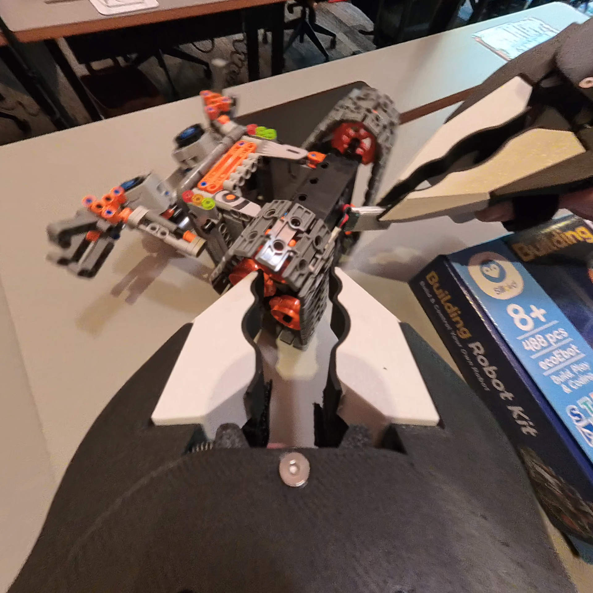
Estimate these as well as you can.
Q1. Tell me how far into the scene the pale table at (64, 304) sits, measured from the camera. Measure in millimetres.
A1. Approximately 224 millimetres.

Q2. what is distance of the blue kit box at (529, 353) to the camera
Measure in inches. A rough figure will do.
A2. The camera is 7 inches from the blue kit box at (529, 353).

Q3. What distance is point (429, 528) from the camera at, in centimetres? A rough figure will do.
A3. I'd say 4 centimetres.

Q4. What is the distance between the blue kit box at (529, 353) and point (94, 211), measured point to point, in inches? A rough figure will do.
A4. The distance is about 13 inches.

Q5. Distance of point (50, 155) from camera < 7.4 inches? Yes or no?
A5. No.

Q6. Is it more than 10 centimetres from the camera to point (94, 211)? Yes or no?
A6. Yes.

